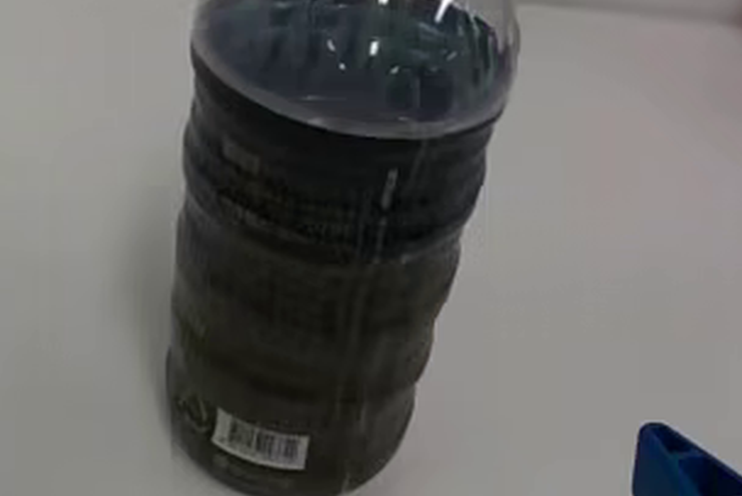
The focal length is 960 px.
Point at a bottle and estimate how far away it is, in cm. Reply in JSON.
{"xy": [342, 138], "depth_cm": 18.0}
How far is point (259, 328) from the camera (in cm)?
21.3
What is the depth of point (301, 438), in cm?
22.8
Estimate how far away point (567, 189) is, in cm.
38.3
